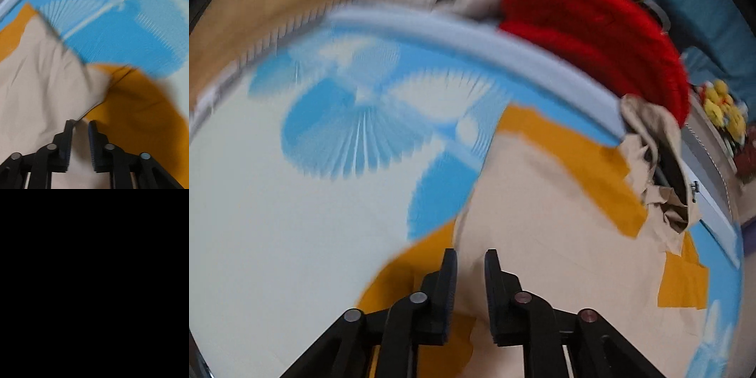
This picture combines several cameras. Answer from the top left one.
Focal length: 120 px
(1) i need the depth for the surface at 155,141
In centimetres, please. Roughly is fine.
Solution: 11
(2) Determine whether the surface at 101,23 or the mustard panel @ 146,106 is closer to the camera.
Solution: mustard panel @ 146,106
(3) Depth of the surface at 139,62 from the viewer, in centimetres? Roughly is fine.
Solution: 14
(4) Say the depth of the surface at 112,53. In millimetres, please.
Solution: 150
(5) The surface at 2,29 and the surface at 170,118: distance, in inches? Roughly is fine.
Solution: 15
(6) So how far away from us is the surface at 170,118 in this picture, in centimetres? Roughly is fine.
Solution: 12
